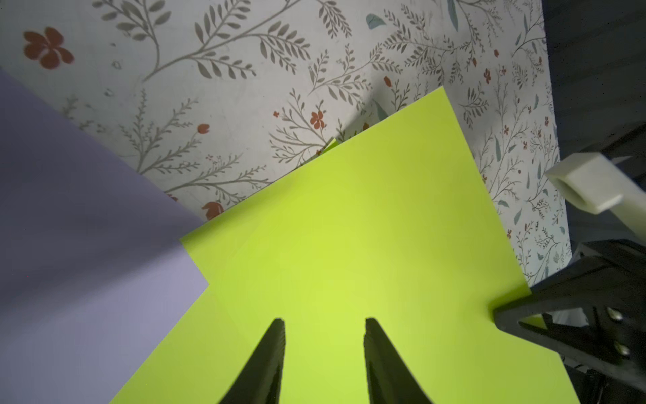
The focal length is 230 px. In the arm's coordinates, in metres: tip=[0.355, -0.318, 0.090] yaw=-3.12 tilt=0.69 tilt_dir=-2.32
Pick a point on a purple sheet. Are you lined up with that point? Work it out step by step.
Purple sheet: pixel (87, 262)
Spot straight below the gripper: (274, 283)
Error right in the picture ≈ -0.094 m
Error up in the picture ≈ 0.023 m
Picture right, in the arm's axes = (cos(yaw), sin(yaw)) = (cos(-3.12), sin(-3.12)) = (-1.000, -0.022)
Picture up, in the arm's axes = (-sin(yaw), cos(yaw)) = (0.022, -1.000)
Move = error right × picture right + error up × picture up = -0.094 × (-1.000, -0.022) + 0.023 × (0.022, -1.000) = (0.095, -0.021) m
Goal = tip + move = (0.355, -0.318) + (0.095, -0.021) = (0.450, -0.339) m
Length of the move = √(0.095² + (-0.021)²) = 0.097 m
Lined up (within 0.02 m)? 0.097 ≥ 0.02, so no
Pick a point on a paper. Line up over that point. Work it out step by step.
Paper: pixel (349, 245)
Spot straight below the gripper: (274, 283)
Error right in the picture ≈ 0.047 m
Error up in the picture ≈ 0.023 m
Picture right, in the arm's axes = (cos(yaw), sin(yaw)) = (cos(-3.12), sin(-3.12)) = (-1.000, -0.022)
Picture up, in the arm's axes = (-sin(yaw), cos(yaw)) = (0.022, -1.000)
Move = error right × picture right + error up × picture up = 0.047 × (-1.000, -0.022) + 0.023 × (0.022, -1.000) = (-0.046, -0.024) m
Goal = tip + move = (0.355, -0.318) + (-0.046, -0.024) = (0.309, -0.342) m
Length of the move = √((-0.046)² + (-0.024)²) = 0.052 m
Lined up to begin with (within 0.02 m)? 0.052 ≥ 0.02, so no
